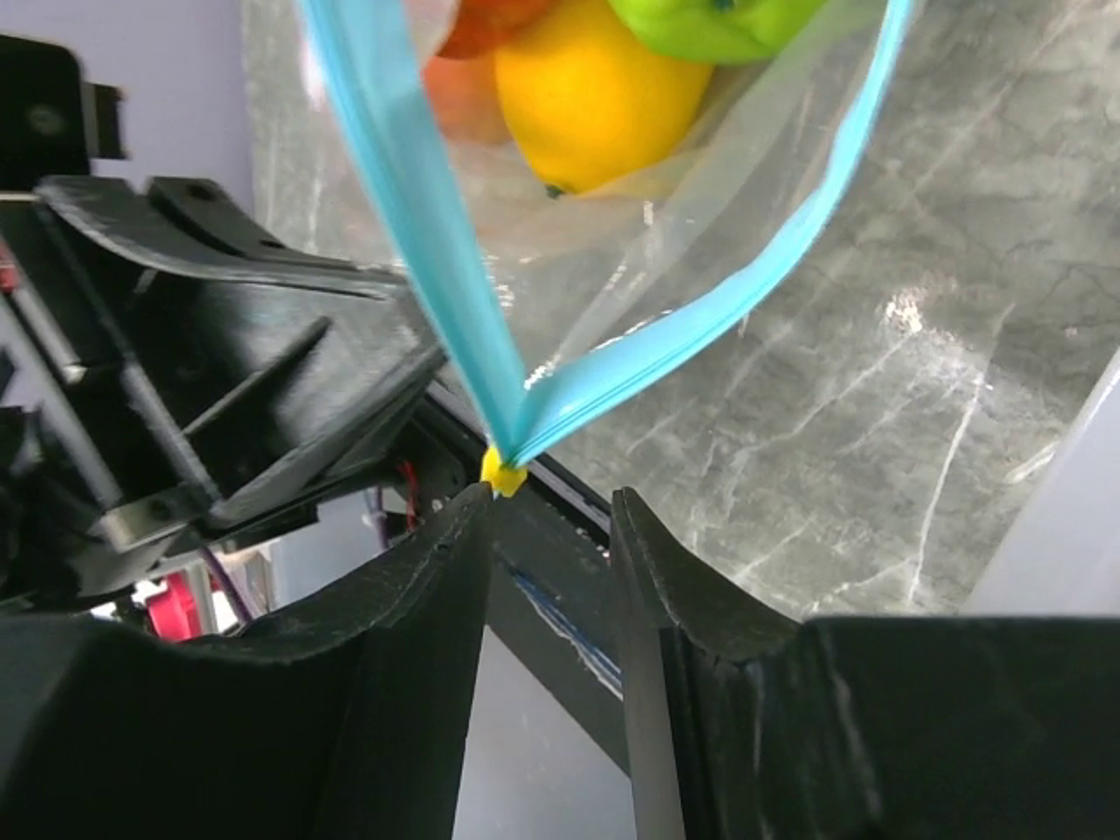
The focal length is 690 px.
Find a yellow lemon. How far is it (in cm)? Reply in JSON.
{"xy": [597, 105], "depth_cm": 19.6}
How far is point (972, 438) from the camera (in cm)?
19.6
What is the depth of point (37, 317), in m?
0.169
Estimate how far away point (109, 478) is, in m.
0.170
